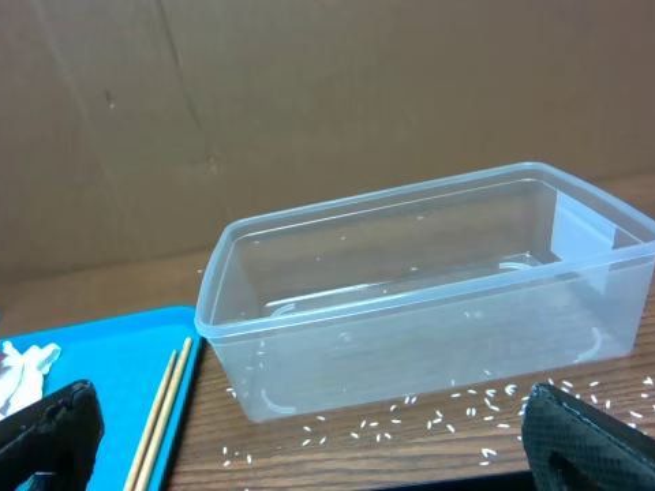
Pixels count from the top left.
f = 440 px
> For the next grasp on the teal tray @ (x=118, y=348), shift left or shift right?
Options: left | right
left
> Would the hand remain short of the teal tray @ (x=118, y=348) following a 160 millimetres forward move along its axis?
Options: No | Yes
Yes
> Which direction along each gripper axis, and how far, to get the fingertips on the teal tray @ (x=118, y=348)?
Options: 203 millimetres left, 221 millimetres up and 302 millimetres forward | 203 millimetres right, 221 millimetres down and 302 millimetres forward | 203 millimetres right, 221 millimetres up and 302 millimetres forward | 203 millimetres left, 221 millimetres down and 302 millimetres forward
203 millimetres left, 221 millimetres down and 302 millimetres forward
